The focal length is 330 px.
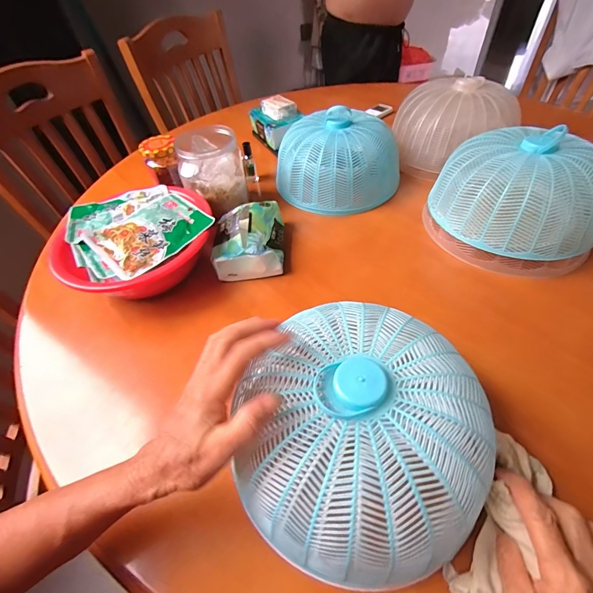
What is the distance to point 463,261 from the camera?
49.4 centimetres

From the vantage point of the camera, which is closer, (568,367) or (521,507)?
(521,507)

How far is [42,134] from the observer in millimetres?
894

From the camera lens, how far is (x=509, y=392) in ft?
1.279

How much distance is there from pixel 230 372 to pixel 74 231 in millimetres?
403

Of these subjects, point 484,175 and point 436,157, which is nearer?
point 484,175

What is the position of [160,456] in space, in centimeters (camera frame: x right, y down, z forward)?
(-9.8, 11.6, 23.8)

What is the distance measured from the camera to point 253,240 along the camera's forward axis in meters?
0.482

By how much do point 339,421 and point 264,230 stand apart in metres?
0.333

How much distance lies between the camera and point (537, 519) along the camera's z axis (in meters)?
0.243

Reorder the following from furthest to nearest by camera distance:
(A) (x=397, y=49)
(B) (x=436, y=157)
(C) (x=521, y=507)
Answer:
(A) (x=397, y=49) > (B) (x=436, y=157) > (C) (x=521, y=507)

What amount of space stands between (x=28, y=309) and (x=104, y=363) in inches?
7.32

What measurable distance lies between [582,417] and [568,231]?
232mm

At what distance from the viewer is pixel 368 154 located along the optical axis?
0.569m

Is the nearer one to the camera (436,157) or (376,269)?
(376,269)

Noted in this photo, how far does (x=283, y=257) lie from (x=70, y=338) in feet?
1.101

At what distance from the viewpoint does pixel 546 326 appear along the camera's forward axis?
0.422 m

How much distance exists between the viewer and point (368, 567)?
23.6 cm

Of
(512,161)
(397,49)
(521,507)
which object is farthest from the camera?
(397,49)

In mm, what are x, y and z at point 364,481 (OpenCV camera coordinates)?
(47, 128, 229)

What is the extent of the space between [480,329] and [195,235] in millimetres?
412

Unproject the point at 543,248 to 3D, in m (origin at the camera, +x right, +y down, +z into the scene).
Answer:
(0.333, -0.064, 0.444)

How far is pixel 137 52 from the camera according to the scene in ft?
3.261
